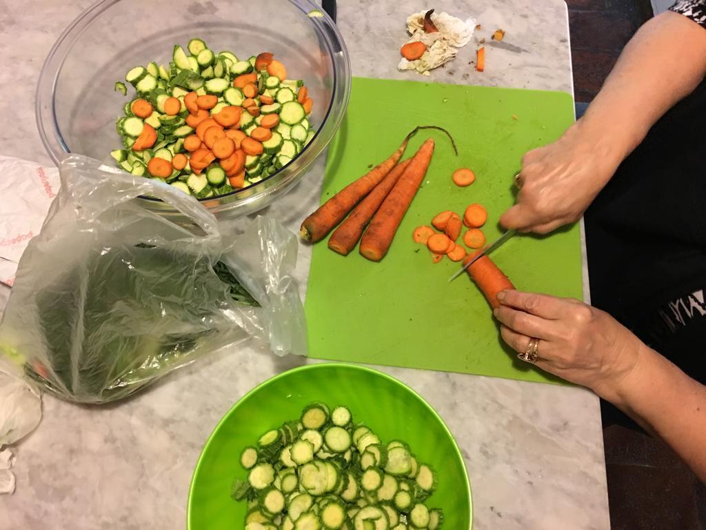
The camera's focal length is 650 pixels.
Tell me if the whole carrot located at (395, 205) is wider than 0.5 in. Yes.
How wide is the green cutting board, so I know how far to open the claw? About 11.8 in.
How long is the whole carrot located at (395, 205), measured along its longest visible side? About 6.1 in.
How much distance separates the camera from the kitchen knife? About 28.7 in.
